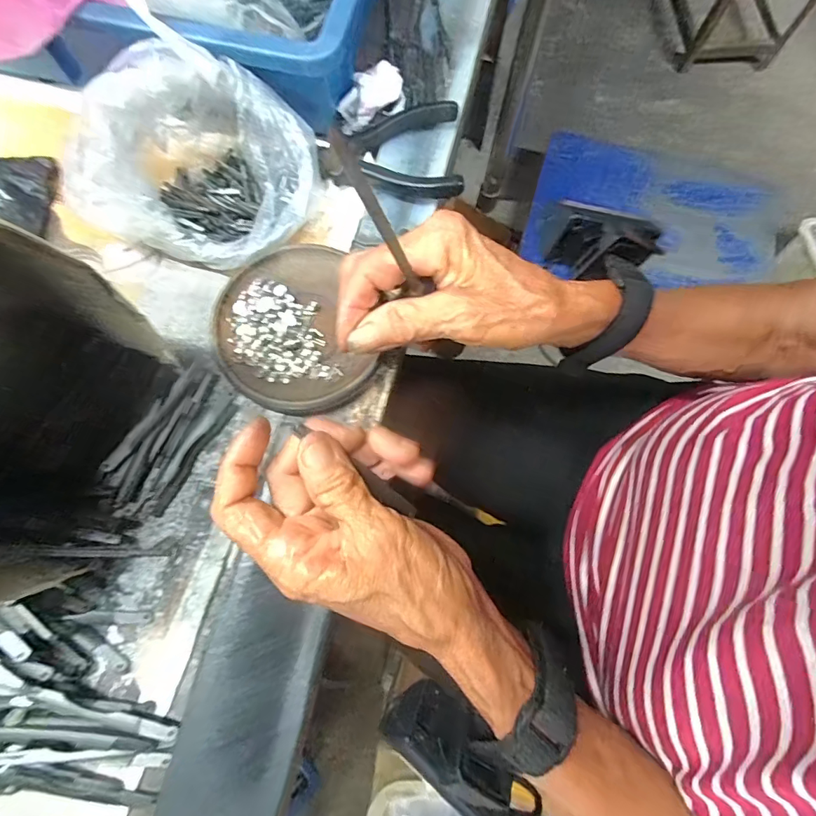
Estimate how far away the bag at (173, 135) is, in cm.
30.1
